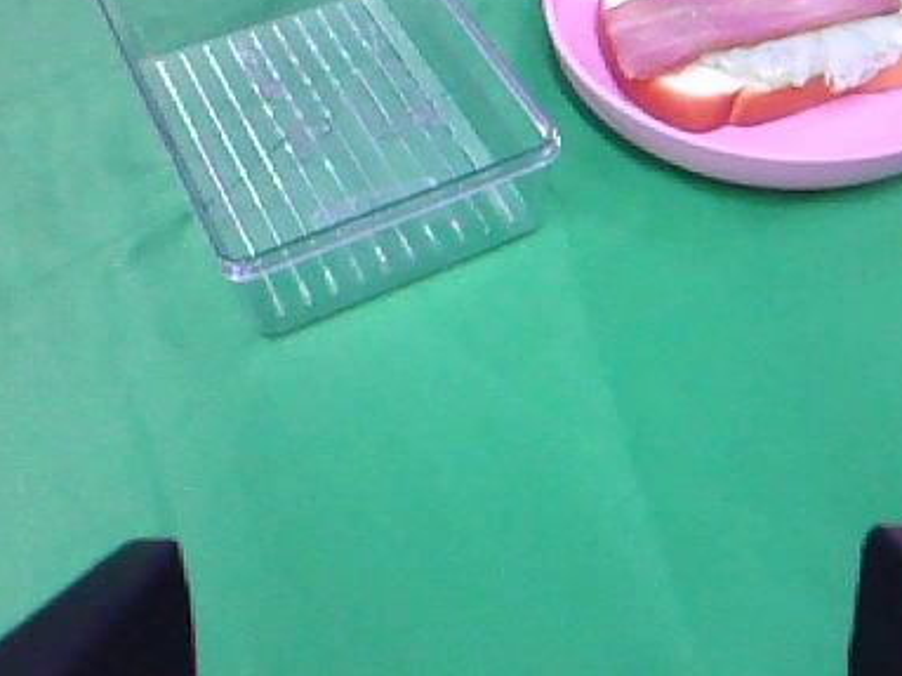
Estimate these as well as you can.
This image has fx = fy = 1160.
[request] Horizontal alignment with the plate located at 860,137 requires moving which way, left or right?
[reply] right
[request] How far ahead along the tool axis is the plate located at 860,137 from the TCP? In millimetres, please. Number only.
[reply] 383
